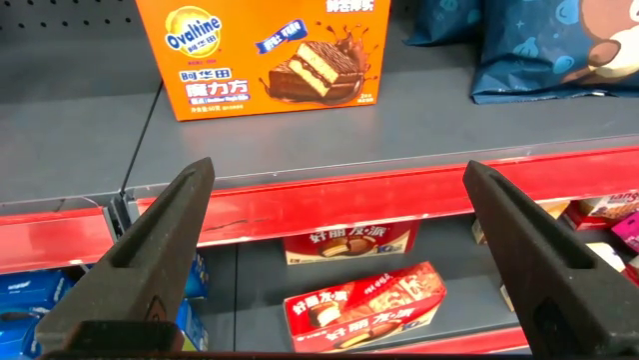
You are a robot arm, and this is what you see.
| distance from camera to the orange box @ (270, 55) | 10 inches |
| camera proximity pixel (193, 301) vs pixel (80, 62) | pixel (80, 62) |
| pixel (443, 128) range from camera | 11 inches |
| pixel (34, 147) observed depth | 10 inches |
